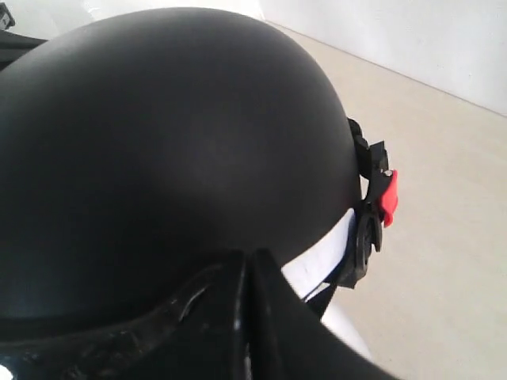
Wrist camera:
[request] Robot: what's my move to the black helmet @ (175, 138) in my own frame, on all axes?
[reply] Left 2.3 centimeters, up 4.0 centimeters, forward 1.6 centimeters
